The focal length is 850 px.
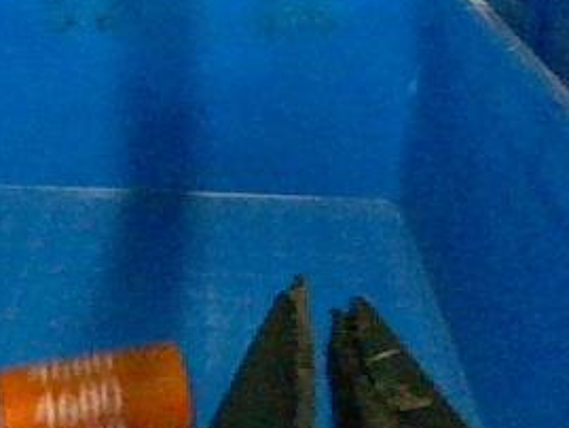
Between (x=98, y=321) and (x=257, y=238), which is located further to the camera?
(x=257, y=238)

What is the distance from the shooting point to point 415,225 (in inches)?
20.24

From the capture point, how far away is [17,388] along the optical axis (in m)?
0.345

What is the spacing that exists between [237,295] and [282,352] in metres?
0.391

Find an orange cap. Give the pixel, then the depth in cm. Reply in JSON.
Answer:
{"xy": [89, 409], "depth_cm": 34.7}

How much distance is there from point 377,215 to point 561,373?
24.1 cm

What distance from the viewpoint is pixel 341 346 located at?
9.5cm

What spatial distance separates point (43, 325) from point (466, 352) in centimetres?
21.2

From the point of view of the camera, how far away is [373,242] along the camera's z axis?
20.51 inches

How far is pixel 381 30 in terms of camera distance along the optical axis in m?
0.505

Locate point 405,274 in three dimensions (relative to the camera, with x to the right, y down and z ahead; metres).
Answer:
(0.067, 0.033, 0.497)

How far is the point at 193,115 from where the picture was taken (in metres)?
0.528

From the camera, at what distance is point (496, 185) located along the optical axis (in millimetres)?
385

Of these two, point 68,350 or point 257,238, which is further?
point 257,238

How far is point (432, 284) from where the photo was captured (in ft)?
1.586

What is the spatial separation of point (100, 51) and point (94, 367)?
0.218m

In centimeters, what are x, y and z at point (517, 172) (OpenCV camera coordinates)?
(9.5, -1.8, 35.9)
